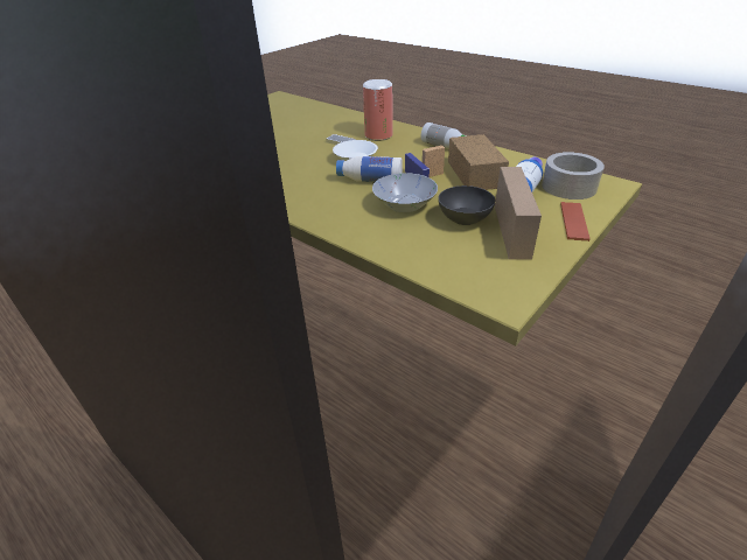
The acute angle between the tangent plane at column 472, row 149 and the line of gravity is 90°.
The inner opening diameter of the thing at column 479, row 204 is 0.091 metres.
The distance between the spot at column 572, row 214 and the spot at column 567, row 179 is 0.073 metres.
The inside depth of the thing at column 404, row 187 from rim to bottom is 0.030 metres.
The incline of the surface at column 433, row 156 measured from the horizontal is 89°.
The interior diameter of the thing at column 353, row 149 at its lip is 0.088 metres.
